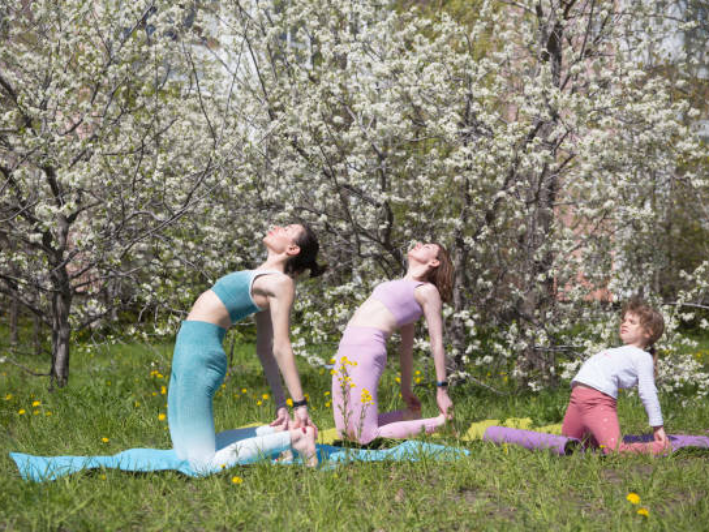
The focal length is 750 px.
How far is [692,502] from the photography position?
3.46m

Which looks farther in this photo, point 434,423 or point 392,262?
point 392,262

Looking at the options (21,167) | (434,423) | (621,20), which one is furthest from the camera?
(621,20)

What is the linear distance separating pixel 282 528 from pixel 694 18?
7.07 m

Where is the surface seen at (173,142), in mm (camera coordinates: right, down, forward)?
(-1838, -1254, 7574)

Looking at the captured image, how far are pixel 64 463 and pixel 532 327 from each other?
4.38m

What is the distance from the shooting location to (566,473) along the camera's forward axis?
153 inches

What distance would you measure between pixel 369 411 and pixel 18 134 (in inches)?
150

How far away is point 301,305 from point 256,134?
1.73 metres

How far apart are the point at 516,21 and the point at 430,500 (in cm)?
533

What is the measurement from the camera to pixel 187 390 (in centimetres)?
383

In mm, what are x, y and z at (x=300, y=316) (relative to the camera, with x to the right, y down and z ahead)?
(-544, 505, 7504)

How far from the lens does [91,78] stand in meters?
6.43

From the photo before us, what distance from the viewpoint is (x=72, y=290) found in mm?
6303

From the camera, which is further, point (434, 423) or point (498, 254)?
point (498, 254)

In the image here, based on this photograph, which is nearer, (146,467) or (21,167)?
(146,467)

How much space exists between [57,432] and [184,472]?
1.54m

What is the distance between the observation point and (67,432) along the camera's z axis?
4.92 meters

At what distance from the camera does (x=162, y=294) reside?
656 cm

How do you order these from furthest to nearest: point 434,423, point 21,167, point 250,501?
point 21,167, point 434,423, point 250,501

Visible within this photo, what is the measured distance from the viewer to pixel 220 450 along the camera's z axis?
12.8 feet

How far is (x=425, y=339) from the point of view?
7031 mm

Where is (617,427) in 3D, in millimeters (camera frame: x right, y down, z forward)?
(1608, 986, 4600)
